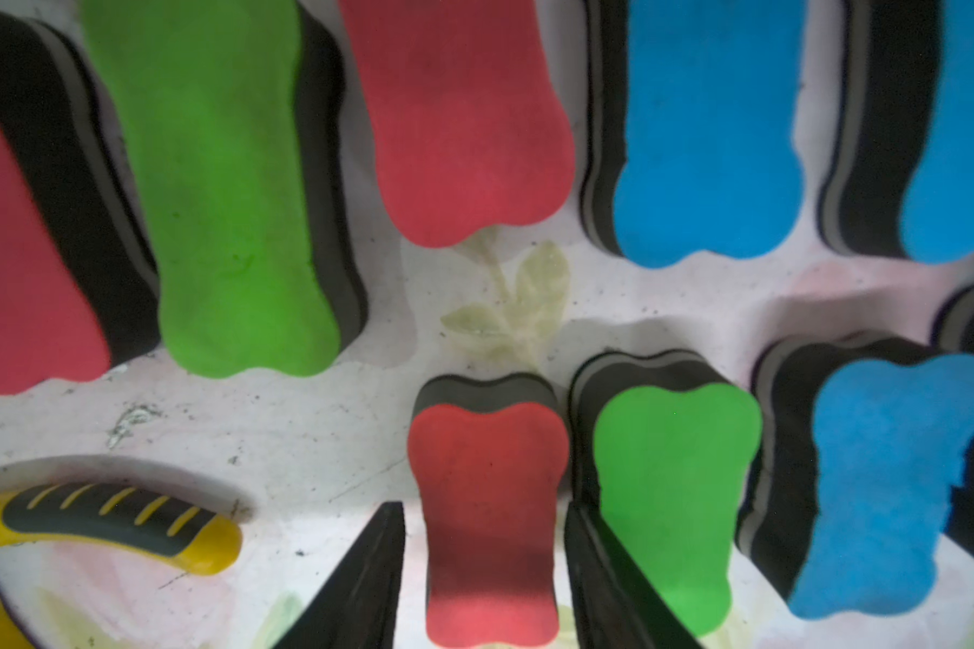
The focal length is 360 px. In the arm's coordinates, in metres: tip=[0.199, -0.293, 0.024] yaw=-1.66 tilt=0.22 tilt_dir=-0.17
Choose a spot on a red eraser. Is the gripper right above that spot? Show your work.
Red eraser: at (487, 449)
Where the gripper would land: (485, 522)
Error right in the picture ≈ 0.000 m
Error up in the picture ≈ 0.023 m
Picture right, in the arm's axes = (cos(yaw), sin(yaw)) = (cos(-1.66), sin(-1.66)) = (-0.089, -0.996)
Picture up, in the arm's axes = (-sin(yaw), cos(yaw)) = (0.996, -0.089)
Move = error right × picture right + error up × picture up = 0.000 × (-0.089, -0.996) + 0.023 × (0.996, -0.089) = (0.023, -0.002) m
Goal = tip + move = (0.199, -0.293) + (0.023, -0.002) = (0.222, -0.295) m
Length of the move = √(0.023² + (-0.002)²) = 0.023 m
Lined up (within 0.02 m)? 0.023 ≥ 0.02, so no
